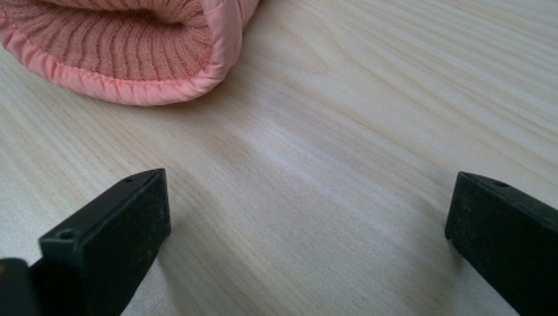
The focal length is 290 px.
Prompt: At what distance from the camera does the spot at (187, 86) appear? Give it in metres. Leave out the unit.
Response: 0.099

Prompt: Judging by depth only, is the spot at (425, 134) nearer to the viewer than the spot at (367, 42)? Yes or no?
Response: Yes

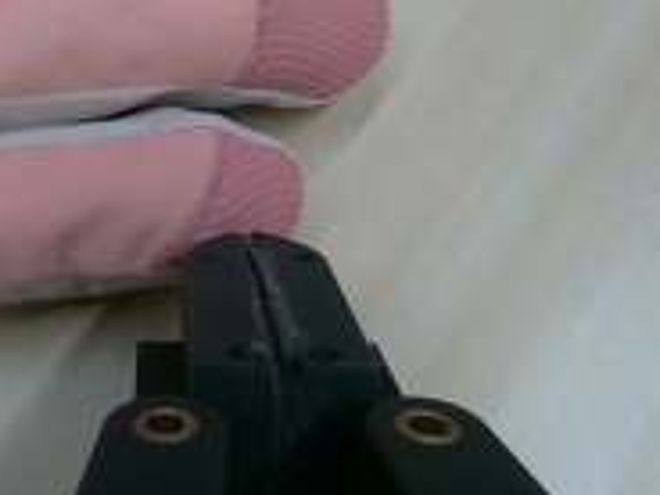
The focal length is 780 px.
Prompt: At what distance from the camera does the spot at (636, 367) appear? Give it in metres. Leave out the unit.
Response: 0.123

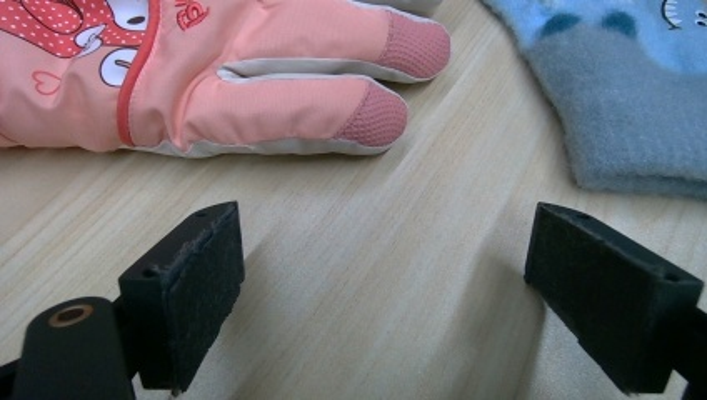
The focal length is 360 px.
Prompt: At what distance from the camera does the spot at (244, 170) appear? Give it in metres. Leave out the unit.
Response: 0.118

